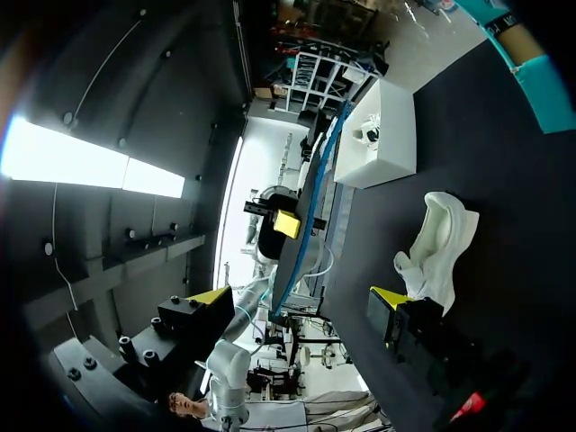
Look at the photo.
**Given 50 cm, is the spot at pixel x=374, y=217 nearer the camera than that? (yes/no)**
No

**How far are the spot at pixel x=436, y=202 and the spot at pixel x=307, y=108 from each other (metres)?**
5.036 m

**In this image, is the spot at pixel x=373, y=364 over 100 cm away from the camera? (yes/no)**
No

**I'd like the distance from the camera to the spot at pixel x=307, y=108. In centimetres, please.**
434.7 cm

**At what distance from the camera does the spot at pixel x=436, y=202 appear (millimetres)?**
261 mm

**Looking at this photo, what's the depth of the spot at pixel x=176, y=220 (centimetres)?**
357.7 cm

